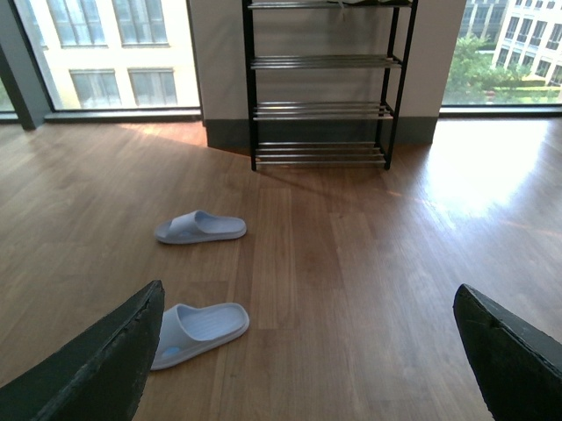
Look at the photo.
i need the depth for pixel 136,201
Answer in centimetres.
About 111.6 centimetres.
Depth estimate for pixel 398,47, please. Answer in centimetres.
Roughly 126.5 centimetres from the viewpoint.
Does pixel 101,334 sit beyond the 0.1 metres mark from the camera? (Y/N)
N
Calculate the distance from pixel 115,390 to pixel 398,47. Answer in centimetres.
Straight line: 143.2 centimetres.
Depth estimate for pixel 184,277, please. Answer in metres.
The depth is 0.820 metres.
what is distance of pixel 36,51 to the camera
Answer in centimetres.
Pixel 36,51 sits about 154.9 centimetres away.
